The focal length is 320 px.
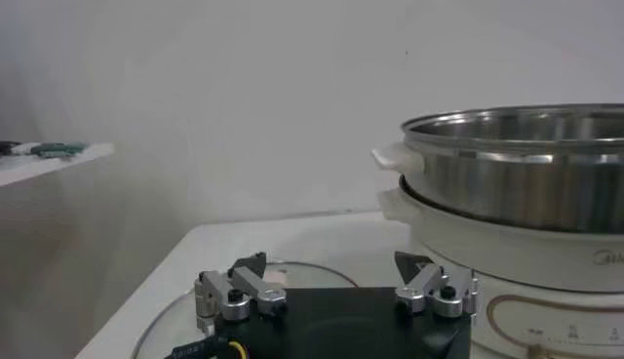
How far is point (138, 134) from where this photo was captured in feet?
2.249

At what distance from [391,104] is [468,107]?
15.9cm

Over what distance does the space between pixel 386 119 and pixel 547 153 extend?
442 millimetres

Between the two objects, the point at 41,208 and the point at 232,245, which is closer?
the point at 232,245

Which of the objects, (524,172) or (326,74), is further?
(326,74)

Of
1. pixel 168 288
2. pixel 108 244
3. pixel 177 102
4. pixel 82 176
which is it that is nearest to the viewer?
pixel 168 288

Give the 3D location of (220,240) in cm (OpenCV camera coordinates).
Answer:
(-18.8, 11.5, 63.7)

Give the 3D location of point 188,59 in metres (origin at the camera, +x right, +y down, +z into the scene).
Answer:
(-0.254, -0.245, 0.639)

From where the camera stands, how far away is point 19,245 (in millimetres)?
767

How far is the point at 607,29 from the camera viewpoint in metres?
0.607

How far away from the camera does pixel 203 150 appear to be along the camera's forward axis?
2.274ft

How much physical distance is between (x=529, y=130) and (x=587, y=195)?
264mm

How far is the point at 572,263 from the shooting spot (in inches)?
10.00

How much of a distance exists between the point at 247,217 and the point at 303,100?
29.0 cm

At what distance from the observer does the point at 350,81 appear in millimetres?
644

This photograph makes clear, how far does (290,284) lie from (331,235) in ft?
0.546

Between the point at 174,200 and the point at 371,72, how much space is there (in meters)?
0.515

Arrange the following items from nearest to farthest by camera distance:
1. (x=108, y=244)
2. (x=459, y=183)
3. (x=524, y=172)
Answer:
1. (x=524, y=172)
2. (x=459, y=183)
3. (x=108, y=244)

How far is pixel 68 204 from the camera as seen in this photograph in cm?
73.5

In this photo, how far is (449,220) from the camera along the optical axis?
30.2 centimetres

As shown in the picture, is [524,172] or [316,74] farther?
[316,74]

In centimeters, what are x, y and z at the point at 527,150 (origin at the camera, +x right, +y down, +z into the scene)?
(16.3, -2.4, 24.4)

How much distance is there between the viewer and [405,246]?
0.553m
